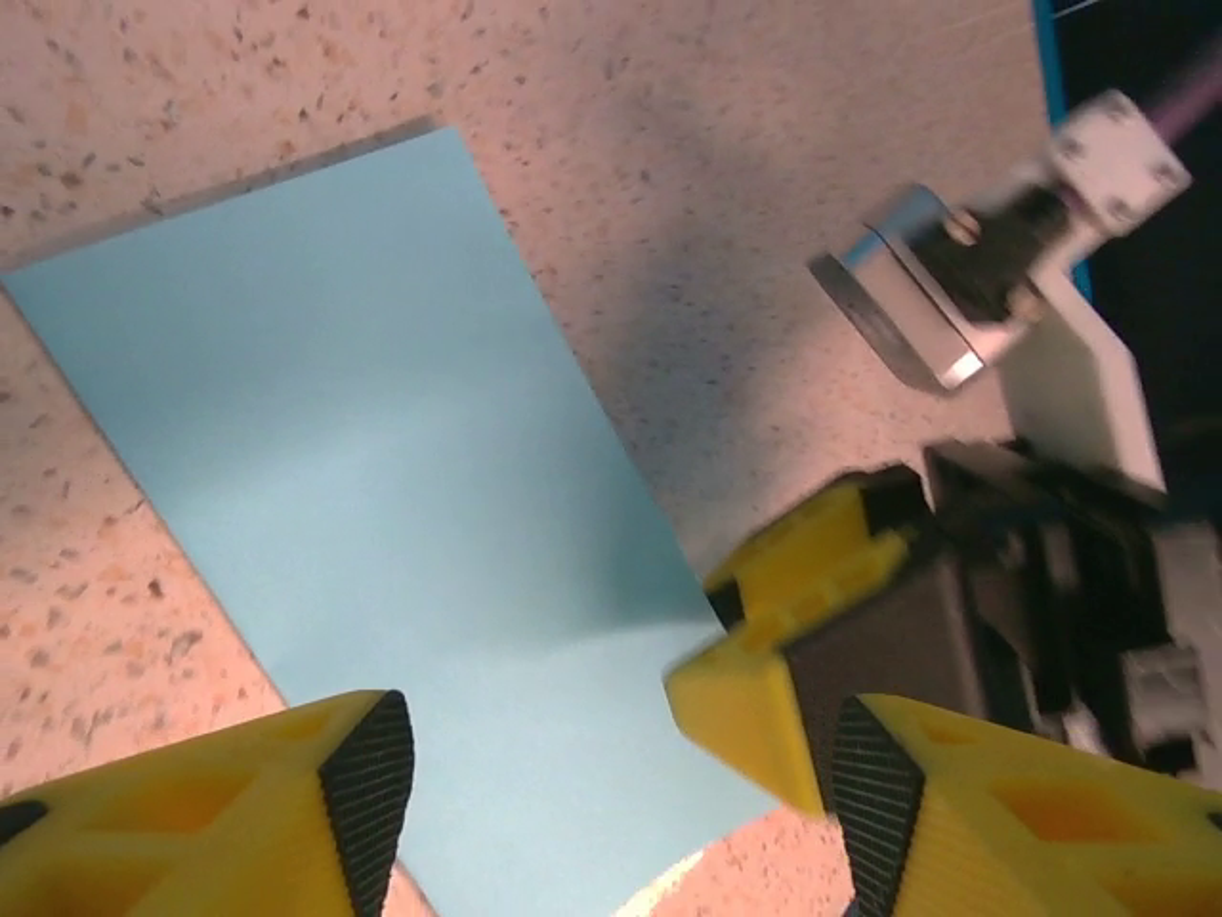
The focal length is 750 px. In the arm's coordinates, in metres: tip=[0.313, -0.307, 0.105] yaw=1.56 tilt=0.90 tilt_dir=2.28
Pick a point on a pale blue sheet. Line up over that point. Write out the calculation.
Pale blue sheet: pixel (325, 363)
Where the gripper would land: (327, 636)
Gap right in the image: about -0.004 m
Gap up in the image: about 0.059 m
Image right, in the arm's axes = (cos(yaw), sin(yaw)) = (cos(1.56), sin(1.56)) = (0.011, 1.000)
Image up, in the arm's axes = (-sin(yaw), cos(yaw)) = (-1.000, 0.011)
Move = gap right * image right + gap up * image up = -0.004 * (0.011, 1.000) + 0.059 * (-1.000, 0.011) = (-0.059, -0.003) m
New position = tip + move = (0.313, -0.307) + (-0.059, -0.003) = (0.254, -0.310) m
Distance to move = sqrt((-0.059)^2 + (-0.003)^2) = 0.059 m
Lined up before the move (within 0.02 m)? 0.059 >= 0.02, so no
